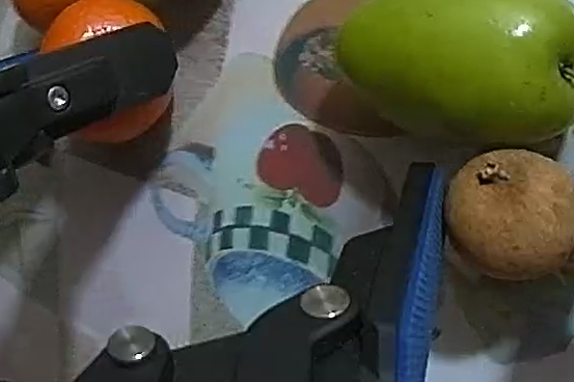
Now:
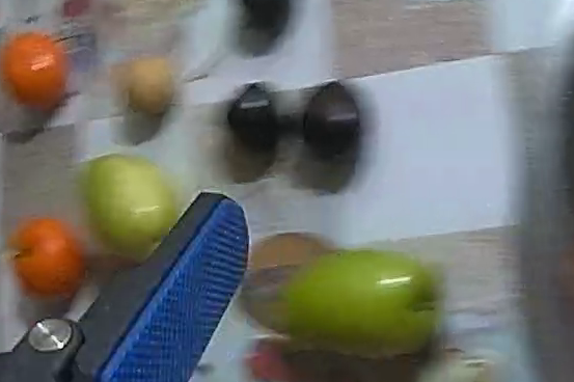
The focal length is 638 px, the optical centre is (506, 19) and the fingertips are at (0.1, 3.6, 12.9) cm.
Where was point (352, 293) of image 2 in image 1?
[449, 34]
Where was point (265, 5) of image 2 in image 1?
out of view
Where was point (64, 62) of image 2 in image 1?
out of view
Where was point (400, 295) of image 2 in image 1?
[528, 50]
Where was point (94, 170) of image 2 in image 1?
out of view
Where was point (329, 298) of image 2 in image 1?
[408, 37]
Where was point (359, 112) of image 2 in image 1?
out of view
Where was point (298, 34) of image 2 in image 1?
out of view
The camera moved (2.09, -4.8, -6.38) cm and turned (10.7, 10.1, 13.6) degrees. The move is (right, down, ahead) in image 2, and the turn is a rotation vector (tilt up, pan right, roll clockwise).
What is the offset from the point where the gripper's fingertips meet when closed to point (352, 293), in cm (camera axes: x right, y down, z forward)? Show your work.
In image 1: (449, 34)
Lens distortion: too large to triangulate
Depth ≈ 17.7 cm
Right of the camera ≈ -4.7 cm
Down from the camera ≈ 8.3 cm
Offset = (right, down, depth) - fingertips = (-4.7, 8.3, 17.7) - (0.1, 3.6, 12.9) = (-4.8, 4.7, 4.8) cm
Between the fingers? no
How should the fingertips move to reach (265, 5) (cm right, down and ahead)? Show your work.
In image 1: out of view, so can't triangulate
Depth ≈ 23.5 cm
Right of the camera ≈ -9.4 cm
Down from the camera ≈ -0.5 cm
Offset = (right, down, depth) - fingertips = (-9.4, -0.5, 23.5) - (0.1, 3.6, 12.9) = (-9.5, -4.1, 10.6) cm
Between the fingers? no
